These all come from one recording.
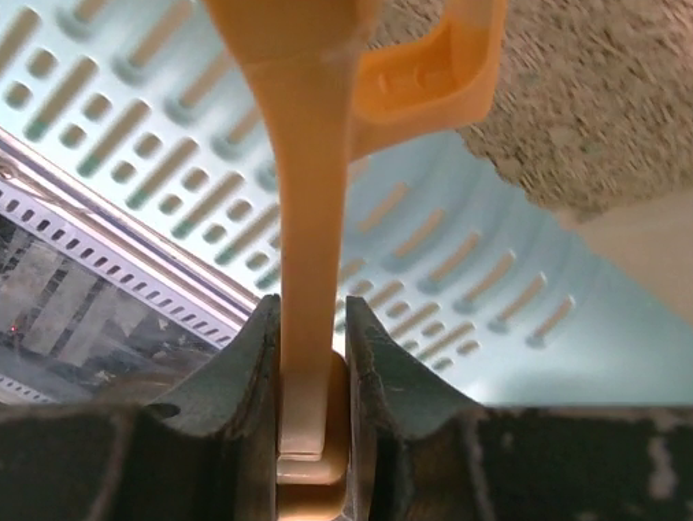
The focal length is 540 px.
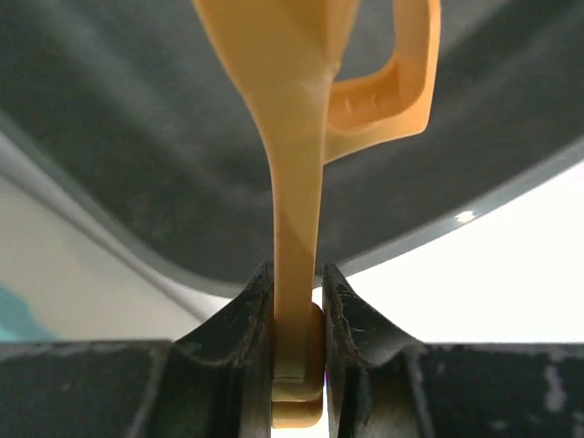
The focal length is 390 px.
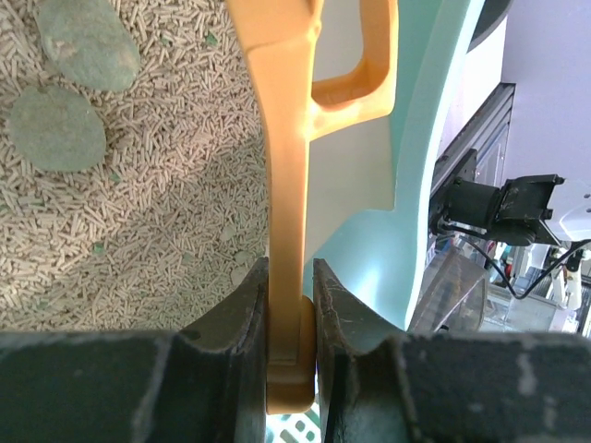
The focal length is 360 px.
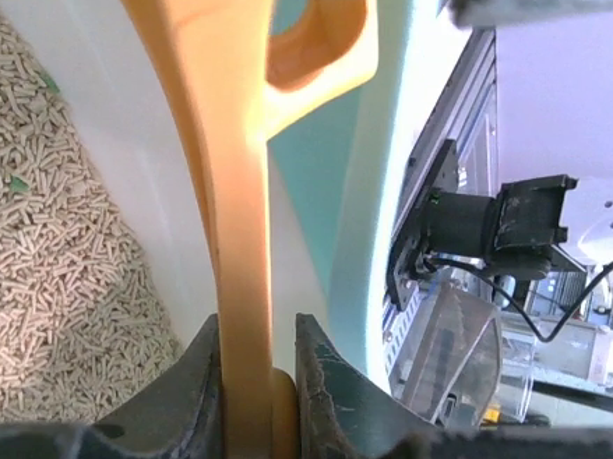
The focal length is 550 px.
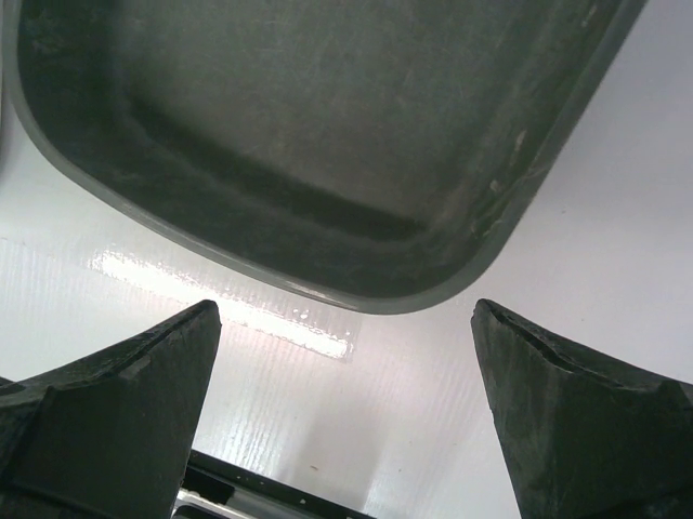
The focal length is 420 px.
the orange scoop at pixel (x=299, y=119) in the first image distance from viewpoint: 7.9 centimetres.
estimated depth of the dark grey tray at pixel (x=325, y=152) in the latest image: 24.6 centimetres.
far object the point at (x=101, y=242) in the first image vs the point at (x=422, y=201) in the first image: The point at (x=101, y=242) in the first image.
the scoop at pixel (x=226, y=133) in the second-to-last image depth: 8.0 centimetres.
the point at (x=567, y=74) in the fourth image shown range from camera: 73.3 centimetres.
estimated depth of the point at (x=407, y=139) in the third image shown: 14.1 centimetres.
